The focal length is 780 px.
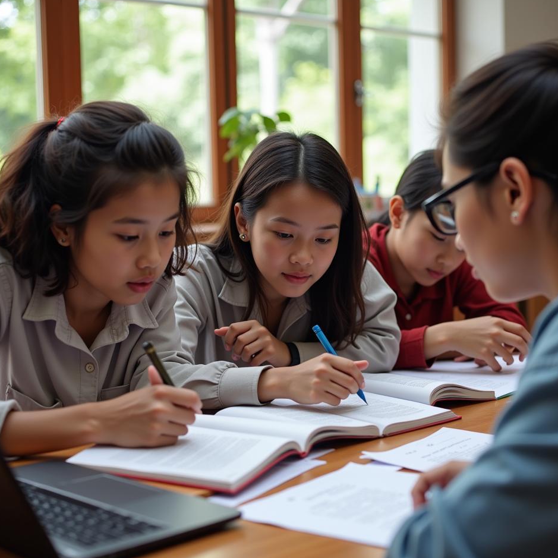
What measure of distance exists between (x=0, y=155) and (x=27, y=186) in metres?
0.15

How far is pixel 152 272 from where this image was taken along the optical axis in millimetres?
1402

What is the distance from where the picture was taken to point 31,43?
339 cm

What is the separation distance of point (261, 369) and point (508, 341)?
0.69 meters

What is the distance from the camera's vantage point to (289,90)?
4399 millimetres

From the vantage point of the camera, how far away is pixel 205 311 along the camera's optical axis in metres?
1.85

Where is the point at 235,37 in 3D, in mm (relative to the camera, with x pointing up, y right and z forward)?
(1204, -216, 3903)

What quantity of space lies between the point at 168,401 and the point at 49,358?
0.42 m

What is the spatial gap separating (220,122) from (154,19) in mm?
752

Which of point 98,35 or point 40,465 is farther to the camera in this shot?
point 98,35

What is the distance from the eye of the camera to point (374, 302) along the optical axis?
77.2 inches

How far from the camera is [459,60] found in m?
4.92

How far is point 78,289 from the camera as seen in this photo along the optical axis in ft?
4.94

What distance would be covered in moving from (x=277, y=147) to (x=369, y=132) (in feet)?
9.31

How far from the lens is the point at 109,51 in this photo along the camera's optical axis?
387 cm

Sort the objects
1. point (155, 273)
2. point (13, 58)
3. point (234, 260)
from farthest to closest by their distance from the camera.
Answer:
point (13, 58) → point (234, 260) → point (155, 273)

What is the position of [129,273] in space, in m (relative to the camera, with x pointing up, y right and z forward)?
(0.01, -0.27, 1.38)

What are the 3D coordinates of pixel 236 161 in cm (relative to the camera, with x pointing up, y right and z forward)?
(59, -21, 393)

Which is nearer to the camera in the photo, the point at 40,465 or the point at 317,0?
the point at 40,465

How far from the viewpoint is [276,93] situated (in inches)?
171

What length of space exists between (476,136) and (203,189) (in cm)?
312

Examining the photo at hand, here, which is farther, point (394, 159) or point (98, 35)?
point (394, 159)

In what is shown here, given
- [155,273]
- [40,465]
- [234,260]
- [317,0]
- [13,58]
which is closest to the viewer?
[40,465]
